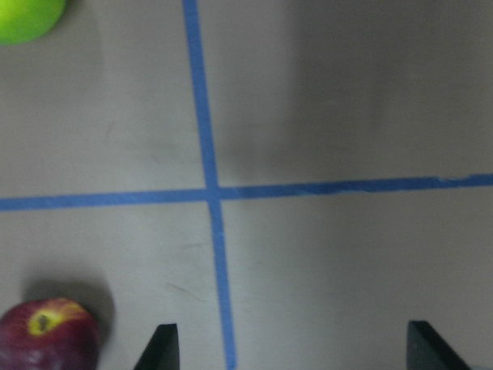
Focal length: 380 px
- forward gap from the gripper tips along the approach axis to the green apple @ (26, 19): 6 cm.
